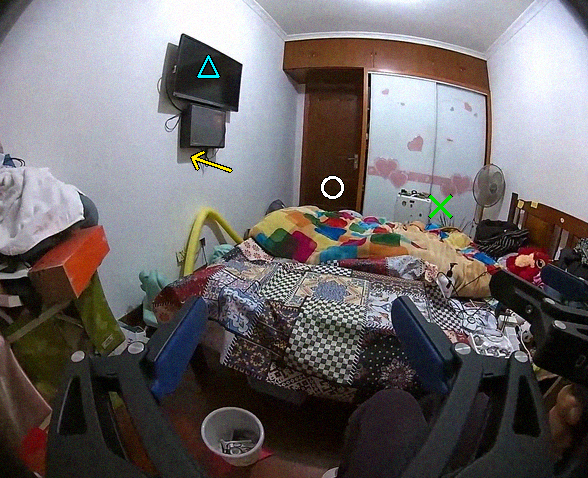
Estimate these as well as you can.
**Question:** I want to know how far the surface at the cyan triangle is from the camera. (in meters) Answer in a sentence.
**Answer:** The range from the camera to the surface at the cyan triangle is 1.19 m.

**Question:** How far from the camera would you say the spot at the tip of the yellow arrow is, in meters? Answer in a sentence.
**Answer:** The distance from the camera to the spot at the tip of the yellow arrow is 1.42 m.

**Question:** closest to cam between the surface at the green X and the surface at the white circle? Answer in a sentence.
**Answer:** Measured from the camera, the closer of the surface at the green X and the surface at the white circle is the surface at the green X.

